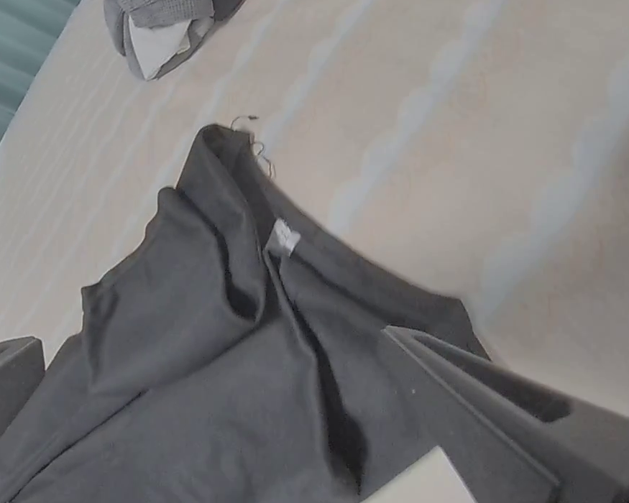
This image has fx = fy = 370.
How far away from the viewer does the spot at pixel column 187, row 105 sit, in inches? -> 11.4 in
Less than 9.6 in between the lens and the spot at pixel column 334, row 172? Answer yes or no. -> yes
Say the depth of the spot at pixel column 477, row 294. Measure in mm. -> 148 mm
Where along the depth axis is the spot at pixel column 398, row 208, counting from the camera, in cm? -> 17.2 cm
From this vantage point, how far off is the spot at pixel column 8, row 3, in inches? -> 34.8 in
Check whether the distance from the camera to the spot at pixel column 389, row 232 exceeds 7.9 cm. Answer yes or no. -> yes
